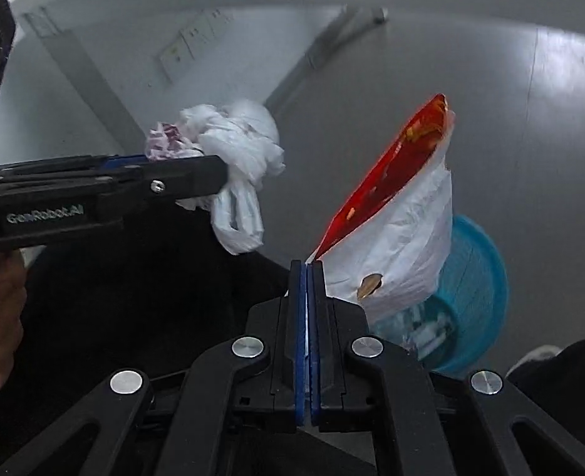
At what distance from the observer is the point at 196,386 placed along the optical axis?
0.238ft

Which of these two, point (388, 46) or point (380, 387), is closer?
point (380, 387)

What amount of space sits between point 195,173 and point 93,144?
682 mm

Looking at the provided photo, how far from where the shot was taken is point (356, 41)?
1402mm

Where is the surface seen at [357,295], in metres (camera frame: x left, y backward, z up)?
(-0.024, -0.143, -0.022)

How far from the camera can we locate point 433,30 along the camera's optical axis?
1334 mm

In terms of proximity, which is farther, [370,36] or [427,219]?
[370,36]

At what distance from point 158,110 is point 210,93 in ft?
0.63

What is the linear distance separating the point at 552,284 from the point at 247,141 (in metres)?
0.82

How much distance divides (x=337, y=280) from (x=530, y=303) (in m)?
0.77

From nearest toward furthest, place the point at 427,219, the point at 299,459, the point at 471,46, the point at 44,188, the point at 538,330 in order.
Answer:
the point at 44,188
the point at 427,219
the point at 299,459
the point at 538,330
the point at 471,46

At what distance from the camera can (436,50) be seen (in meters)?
1.25

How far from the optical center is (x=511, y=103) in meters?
1.03

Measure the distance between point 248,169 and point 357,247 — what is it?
0.212 ft

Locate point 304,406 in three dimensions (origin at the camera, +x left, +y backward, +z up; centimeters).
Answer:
(-0.2, -7.6, -3.6)

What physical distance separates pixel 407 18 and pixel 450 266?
1.28m

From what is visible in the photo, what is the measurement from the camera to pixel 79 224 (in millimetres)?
104

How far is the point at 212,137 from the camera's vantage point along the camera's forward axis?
0.548ft

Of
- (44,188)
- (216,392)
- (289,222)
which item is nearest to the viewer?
(216,392)

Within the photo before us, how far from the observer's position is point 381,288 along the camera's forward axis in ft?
0.47

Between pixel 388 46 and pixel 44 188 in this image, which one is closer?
pixel 44 188

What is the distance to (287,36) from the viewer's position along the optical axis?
122.7 cm

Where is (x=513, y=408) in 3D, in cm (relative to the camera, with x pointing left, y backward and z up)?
(-4.3, -6.2, -3.6)
